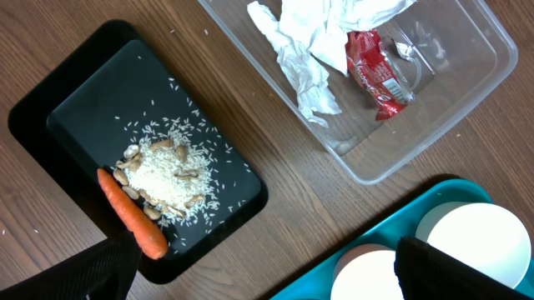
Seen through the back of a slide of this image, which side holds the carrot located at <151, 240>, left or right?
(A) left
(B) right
B
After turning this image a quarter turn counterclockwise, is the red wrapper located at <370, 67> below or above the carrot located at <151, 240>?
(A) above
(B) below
A
